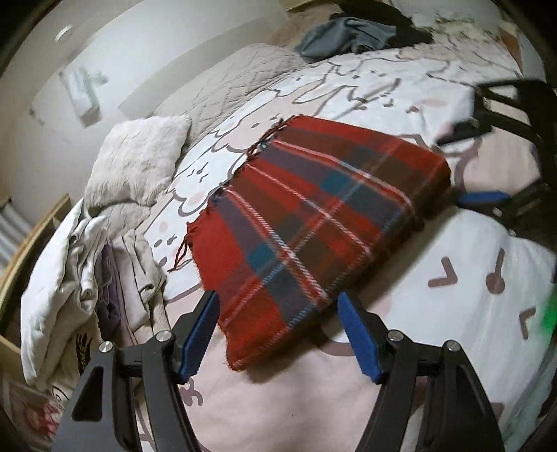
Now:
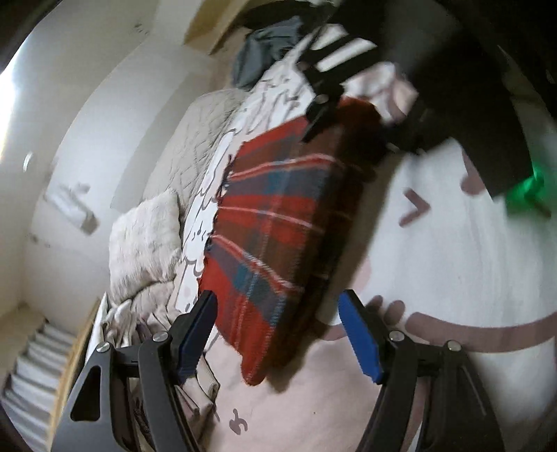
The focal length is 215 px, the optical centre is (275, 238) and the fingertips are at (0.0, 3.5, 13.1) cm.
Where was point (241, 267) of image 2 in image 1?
[264, 247]
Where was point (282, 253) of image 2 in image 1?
[327, 261]
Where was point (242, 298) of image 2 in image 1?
[255, 280]
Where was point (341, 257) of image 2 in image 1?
[367, 284]
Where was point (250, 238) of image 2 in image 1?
[285, 222]
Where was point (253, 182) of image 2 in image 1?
[305, 165]
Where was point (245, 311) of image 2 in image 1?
[255, 295]
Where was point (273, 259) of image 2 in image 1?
[313, 261]
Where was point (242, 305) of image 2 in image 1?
[253, 287]
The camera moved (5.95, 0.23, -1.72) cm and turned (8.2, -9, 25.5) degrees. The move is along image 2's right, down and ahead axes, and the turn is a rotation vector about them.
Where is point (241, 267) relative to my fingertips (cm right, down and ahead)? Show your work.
In image 1: (264, 247)
Lens distortion: small
With the camera's turn undone = (264, 247) rotated by (-8.2, 9, -25.5) degrees = (309, 274)
Disparity in x = 309 − 241 = 68 px
Pixels from centre = 309 − 275 = 34 px
Depth = (focal length × move right − pixels from centre × move ahead) ÷ disparity = (215 × 5.95 − 34 × (-1.72)) ÷ 68 = (1279.25 − (-58.48)) ÷ 68 = 1337.73 ÷ 68 = 19.7 cm
Right of the camera = (x − centre x) × depth ÷ focal length = (241 − 275) × 19.7 ÷ 215 = -3.1 cm
Down from the camera = (y − centre y) × depth ÷ focal length = (267 − 238) × 19.7 ÷ 215 = 2.7 cm
Offset = (right, down, depth) − fingertips = (-3.1, 2.7, 19.7) − (0.0, 3.5, 13.1) = (-3.1, -0.8, 6.6) cm
Would closing now pinch that exact spot? no
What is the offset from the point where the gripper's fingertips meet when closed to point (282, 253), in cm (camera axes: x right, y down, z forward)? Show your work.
In image 1: (327, 261)
Lens distortion: small
With the camera's turn undone = (327, 261) rotated by (-8.2, 9, -25.5) degrees = (377, 259)
Disparity in x = 377 − 282 = 95 px
Pixels from centre = 377 − 275 = 102 px
Depth = (focal length × move right − pixels from centre × move ahead) ÷ disparity = (215 × 5.95 − 102 × (-1.72)) ÷ 95 = (1279.25 − (-175.44)) ÷ 95 = 1454.69 ÷ 95 = 15.3 cm
Right of the camera = (x − centre x) × depth ÷ focal length = (282 − 275) × 15.3 ÷ 215 = 0.5 cm
Down from the camera = (y − centre y) × depth ÷ focal length = (253 − 238) × 15.3 ÷ 215 = 1.1 cm
Offset = (right, down, depth) − fingertips = (0.5, 1.1, 15.3) − (0.0, 3.5, 13.1) = (0.5, -2.4, 2.2) cm
Would closing now pinch that exact spot? no
